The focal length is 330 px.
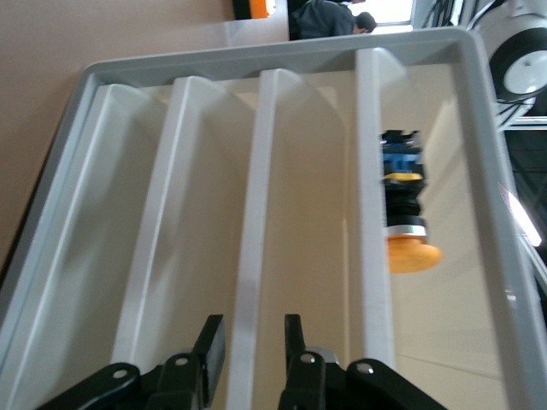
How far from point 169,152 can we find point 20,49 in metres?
0.11

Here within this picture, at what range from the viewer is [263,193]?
0.20 metres

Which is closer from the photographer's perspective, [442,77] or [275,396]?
[275,396]

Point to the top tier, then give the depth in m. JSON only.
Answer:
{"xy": [406, 248], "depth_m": 0.168}

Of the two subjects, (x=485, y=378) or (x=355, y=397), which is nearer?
(x=355, y=397)

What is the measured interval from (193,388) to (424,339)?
22.5 cm

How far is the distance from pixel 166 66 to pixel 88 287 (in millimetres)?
170

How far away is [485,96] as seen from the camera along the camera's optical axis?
0.19 meters

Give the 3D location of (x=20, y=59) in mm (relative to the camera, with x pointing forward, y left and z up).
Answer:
(212, 164, 96)

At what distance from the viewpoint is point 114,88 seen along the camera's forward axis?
10.05 inches

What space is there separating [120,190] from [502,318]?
271 millimetres

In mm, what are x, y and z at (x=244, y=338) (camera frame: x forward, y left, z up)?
(169, 16, -67)

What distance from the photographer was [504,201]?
0.552ft

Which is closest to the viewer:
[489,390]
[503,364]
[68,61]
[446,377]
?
[503,364]

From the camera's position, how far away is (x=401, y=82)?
0.23 m

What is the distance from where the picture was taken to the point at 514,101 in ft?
1.79

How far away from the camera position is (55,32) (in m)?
0.24

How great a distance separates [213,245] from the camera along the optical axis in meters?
0.28
